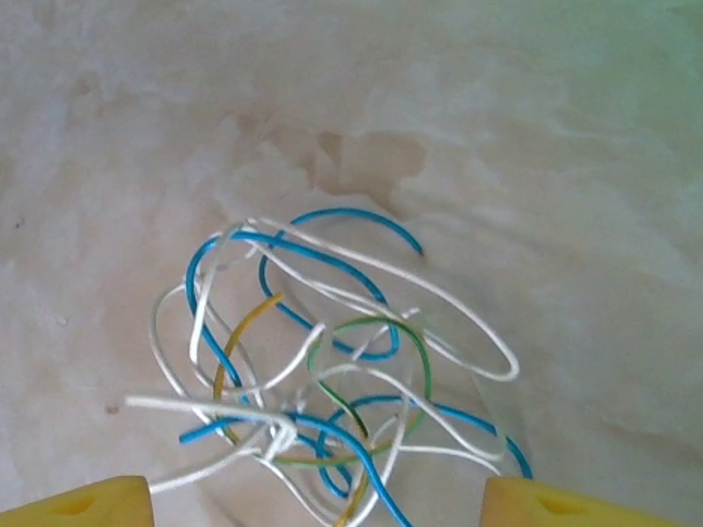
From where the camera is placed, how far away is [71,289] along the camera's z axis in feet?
0.722

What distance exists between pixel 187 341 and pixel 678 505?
0.472 ft

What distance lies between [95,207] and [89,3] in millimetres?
115

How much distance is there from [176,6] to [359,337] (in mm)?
173

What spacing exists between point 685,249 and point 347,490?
10.6cm

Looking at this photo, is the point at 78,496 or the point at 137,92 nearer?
the point at 78,496

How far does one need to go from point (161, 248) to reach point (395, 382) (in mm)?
101

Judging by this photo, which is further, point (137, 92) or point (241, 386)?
point (137, 92)

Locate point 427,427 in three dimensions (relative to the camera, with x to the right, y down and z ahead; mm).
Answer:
(20, 44, 158)

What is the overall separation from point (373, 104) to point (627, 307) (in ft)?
0.332

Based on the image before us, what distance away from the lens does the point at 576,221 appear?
164 millimetres

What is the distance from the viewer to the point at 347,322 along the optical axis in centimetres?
17.6

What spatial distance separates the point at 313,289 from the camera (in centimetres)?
18.4

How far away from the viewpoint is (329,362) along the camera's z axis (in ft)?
0.571

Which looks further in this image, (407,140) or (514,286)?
(407,140)

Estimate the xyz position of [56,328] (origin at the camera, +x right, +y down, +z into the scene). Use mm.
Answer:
(-112, 24, 216)

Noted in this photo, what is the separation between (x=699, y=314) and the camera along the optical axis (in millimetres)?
146

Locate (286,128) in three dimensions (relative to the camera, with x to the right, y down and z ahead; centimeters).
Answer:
(-2.3, -4.8, 20.9)

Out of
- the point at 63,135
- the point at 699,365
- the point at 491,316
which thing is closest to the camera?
the point at 699,365

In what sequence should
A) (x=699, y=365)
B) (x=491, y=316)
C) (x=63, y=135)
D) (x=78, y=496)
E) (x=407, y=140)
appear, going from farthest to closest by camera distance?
(x=63, y=135) > (x=407, y=140) > (x=491, y=316) > (x=699, y=365) > (x=78, y=496)

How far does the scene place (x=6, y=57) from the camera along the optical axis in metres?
0.288

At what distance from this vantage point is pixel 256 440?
166 millimetres

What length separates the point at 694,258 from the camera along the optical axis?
0.150m
